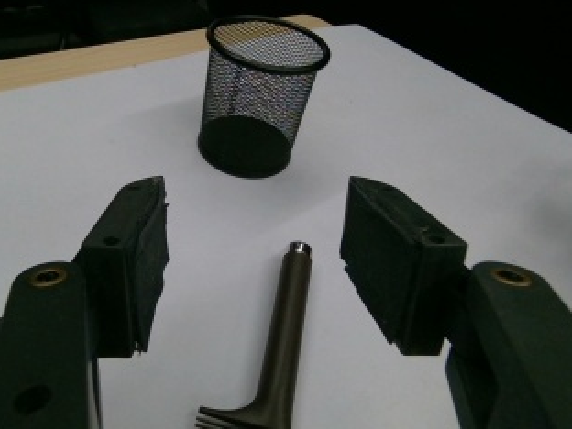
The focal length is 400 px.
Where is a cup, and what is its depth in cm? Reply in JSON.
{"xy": [263, 94], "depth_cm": 27.6}
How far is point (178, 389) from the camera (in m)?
0.20
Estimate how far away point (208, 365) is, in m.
0.21
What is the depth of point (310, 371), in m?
0.22
